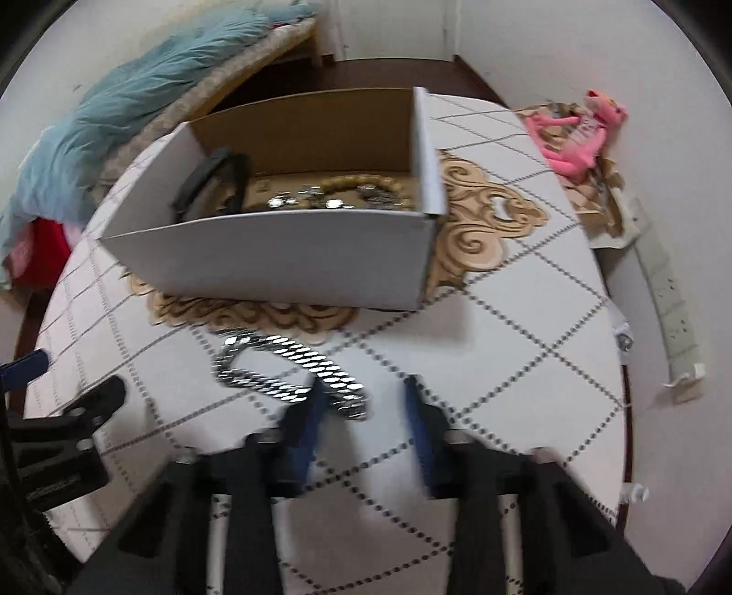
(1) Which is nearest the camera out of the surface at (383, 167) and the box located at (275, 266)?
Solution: The box located at (275, 266).
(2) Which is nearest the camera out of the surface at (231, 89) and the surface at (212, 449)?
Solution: The surface at (212, 449).
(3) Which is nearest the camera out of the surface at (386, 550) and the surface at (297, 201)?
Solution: The surface at (386, 550).
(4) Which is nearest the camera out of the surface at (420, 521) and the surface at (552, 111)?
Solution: The surface at (420, 521).
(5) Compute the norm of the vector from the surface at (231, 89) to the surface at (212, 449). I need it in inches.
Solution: About 44.6 inches.
